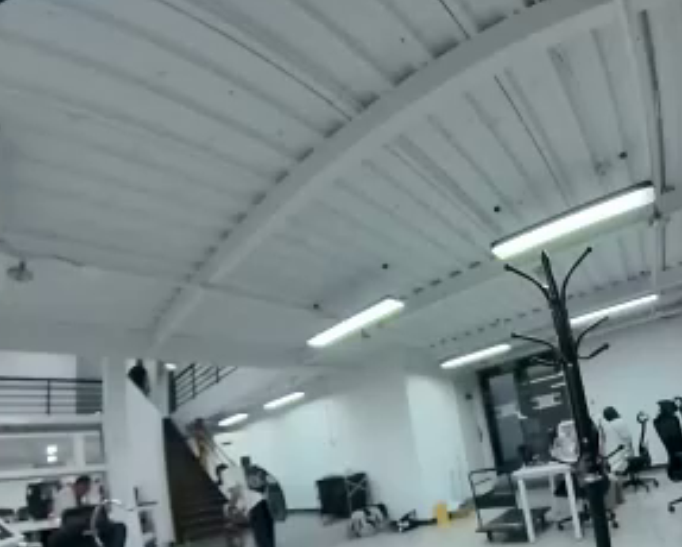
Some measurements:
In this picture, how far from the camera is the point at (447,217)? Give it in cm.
285.2 centimeters.

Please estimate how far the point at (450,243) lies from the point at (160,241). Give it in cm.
231.5 centimeters.

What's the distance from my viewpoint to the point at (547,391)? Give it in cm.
444.0 centimeters.

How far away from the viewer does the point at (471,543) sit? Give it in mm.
2887 millimeters.

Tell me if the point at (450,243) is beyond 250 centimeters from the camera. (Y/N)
Y.

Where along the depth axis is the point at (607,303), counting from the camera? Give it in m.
3.953 meters.

